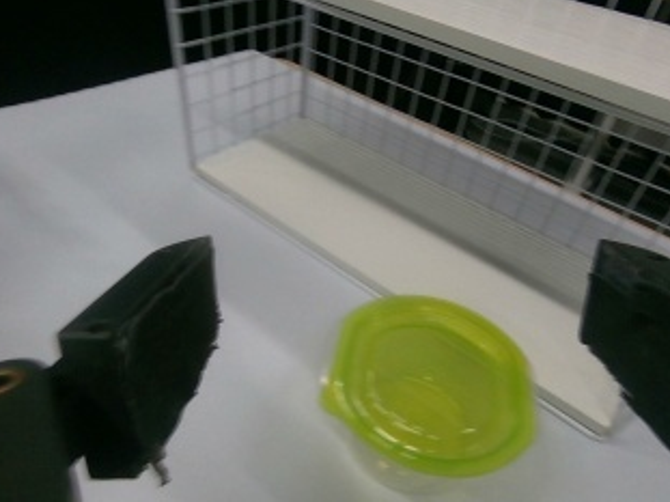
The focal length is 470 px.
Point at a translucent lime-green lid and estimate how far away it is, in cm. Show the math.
Position in the image: (425, 391)
Opposite edges: (335, 355), (536, 419)
Size in the image = sqrt((536 - 335)^2 + (419 - 355)^2) = 211 px
Actual size: about 10.3 cm
Depth = focal length * actual size / size in the image = 470 * 10.3 / 211 = 22.9 cm
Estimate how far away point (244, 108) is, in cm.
56.2
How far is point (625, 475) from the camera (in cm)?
27.3
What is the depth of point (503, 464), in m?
0.207
